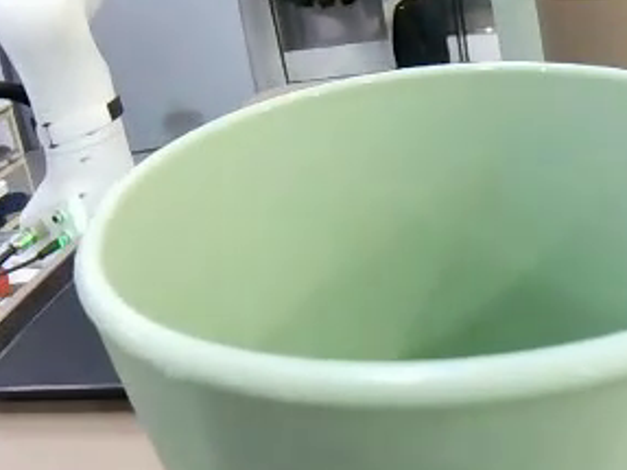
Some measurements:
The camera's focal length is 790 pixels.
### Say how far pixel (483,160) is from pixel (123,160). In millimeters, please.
935

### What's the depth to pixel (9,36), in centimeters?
88.0

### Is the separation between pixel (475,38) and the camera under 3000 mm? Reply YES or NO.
NO

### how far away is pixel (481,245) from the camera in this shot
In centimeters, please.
12.2

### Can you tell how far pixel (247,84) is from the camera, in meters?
4.224

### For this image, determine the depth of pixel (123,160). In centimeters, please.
100.8

